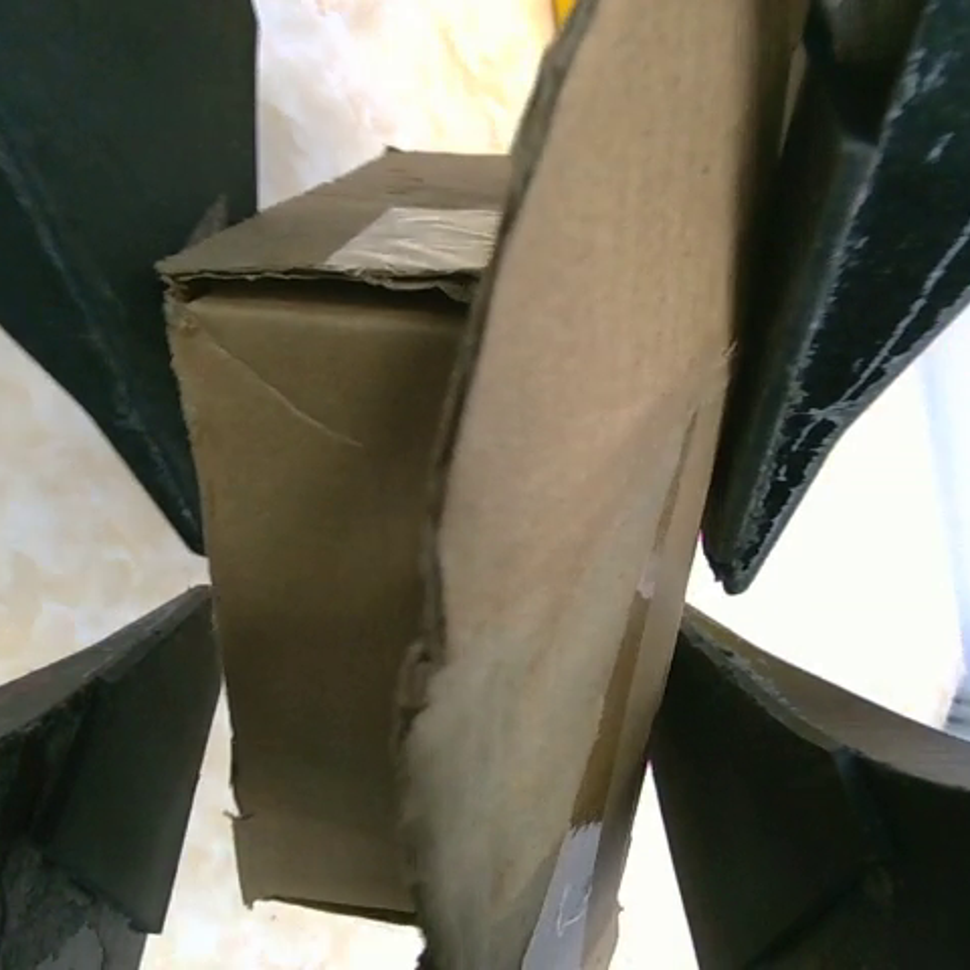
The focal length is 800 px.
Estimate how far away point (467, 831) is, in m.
0.067
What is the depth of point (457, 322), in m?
0.075
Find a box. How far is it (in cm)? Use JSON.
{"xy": [453, 435], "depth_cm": 5.3}
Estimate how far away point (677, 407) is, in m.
0.071
